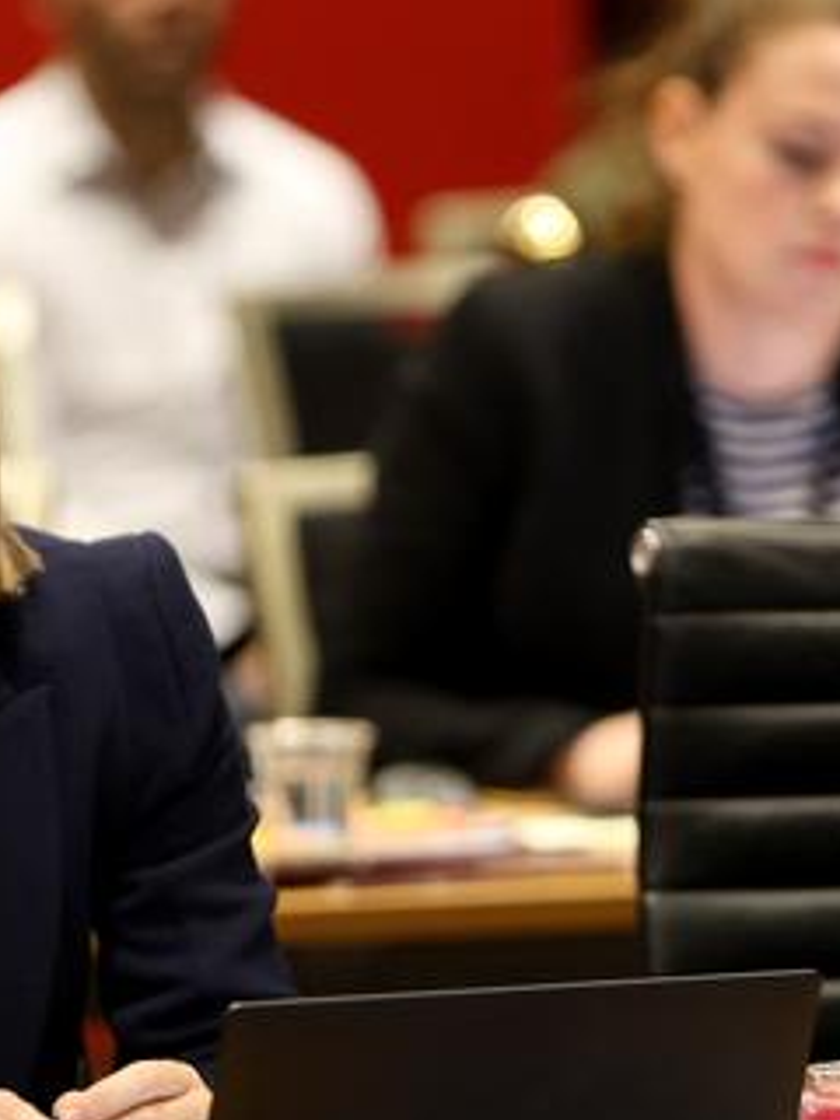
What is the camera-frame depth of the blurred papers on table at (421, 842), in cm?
865.6
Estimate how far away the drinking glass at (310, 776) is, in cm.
893.7
